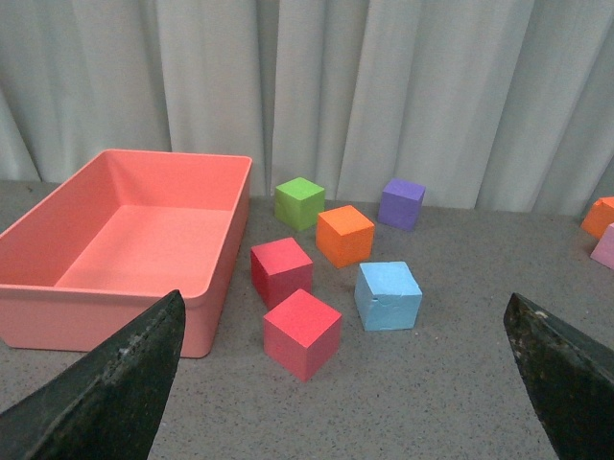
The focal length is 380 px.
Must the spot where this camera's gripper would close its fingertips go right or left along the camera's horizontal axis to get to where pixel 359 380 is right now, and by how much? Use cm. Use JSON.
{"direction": "right", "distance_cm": 4.5}

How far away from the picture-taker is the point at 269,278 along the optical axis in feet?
1.463

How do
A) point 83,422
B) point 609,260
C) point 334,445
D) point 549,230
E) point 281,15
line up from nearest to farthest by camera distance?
point 83,422
point 334,445
point 281,15
point 609,260
point 549,230

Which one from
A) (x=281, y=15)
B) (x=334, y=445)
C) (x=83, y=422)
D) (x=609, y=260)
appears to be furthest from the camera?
(x=609, y=260)

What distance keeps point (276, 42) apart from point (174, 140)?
0.823 feet

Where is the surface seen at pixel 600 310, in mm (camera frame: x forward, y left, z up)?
(515, -399, -102)

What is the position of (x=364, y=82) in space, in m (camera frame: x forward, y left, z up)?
(0.590, -0.089, 0.236)

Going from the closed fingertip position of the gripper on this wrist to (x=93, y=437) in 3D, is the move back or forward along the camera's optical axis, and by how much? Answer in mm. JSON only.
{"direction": "back", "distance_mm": 38}

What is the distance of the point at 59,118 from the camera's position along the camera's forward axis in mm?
678

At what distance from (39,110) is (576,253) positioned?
0.953 m

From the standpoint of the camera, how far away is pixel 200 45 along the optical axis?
58.6 centimetres

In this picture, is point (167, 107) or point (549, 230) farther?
point (549, 230)

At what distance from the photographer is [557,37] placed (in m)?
0.570

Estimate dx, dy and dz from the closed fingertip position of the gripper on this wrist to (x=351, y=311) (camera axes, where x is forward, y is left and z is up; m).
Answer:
(0.385, -0.047, -0.078)

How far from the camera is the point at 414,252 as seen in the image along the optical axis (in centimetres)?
60.5

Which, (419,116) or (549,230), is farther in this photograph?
(549,230)

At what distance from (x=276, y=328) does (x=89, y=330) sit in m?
0.189

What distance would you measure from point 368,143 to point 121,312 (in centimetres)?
46.5

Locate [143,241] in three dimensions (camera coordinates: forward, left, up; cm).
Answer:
(58.5, 25.0, -0.8)

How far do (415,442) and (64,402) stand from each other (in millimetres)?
357

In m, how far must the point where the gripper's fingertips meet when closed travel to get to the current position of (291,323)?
0.292

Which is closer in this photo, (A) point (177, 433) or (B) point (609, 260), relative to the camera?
(A) point (177, 433)

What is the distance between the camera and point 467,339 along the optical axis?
45.7 centimetres

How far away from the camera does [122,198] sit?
2.159 ft

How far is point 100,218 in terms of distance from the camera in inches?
23.49

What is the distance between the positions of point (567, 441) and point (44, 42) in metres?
0.795

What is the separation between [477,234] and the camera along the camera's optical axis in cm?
66.5
